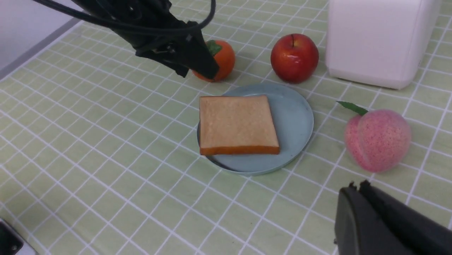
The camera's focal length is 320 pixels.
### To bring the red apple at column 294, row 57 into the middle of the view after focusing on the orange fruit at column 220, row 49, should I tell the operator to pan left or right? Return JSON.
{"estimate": "right"}

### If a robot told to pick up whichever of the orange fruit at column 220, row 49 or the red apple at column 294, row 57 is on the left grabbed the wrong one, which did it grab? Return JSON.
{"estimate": "the red apple"}

